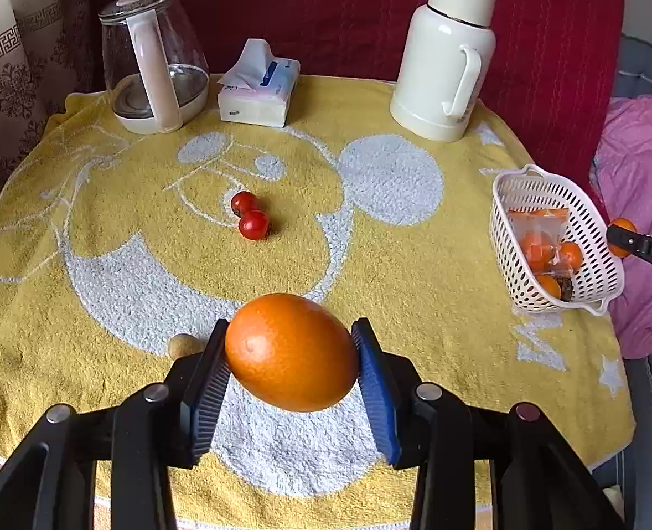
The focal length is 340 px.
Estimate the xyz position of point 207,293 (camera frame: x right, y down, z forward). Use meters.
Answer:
(-0.105, 0.026, 0.290)

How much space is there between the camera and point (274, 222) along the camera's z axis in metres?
0.341

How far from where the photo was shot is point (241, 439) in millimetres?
228

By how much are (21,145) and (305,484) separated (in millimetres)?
852

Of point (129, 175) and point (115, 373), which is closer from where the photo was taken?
point (115, 373)

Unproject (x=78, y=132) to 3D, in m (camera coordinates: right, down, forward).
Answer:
(-0.366, -0.194, 0.380)

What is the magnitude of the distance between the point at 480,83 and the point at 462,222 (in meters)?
0.210

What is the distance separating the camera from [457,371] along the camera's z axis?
27.6 centimetres

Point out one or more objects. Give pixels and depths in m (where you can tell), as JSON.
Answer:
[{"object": "glass kettle", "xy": [152, 63]}, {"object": "yellow towel", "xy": [119, 230], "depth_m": 0.312}, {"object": "basket", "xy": [589, 230]}, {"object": "white thermos", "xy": [448, 58], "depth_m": 0.349}, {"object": "tissue pack", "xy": [260, 88], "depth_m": 0.394}, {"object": "small brownish round fruit", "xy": [184, 346]}]

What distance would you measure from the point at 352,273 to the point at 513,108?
91.5cm

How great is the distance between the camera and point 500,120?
526 mm

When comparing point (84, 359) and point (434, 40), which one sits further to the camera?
point (434, 40)

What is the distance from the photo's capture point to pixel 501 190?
0.335 metres

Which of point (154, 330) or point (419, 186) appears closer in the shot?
point (154, 330)

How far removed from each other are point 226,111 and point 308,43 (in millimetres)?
535

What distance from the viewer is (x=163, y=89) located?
308mm

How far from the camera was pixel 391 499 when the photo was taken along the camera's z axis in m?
0.209

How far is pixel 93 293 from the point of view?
0.887ft
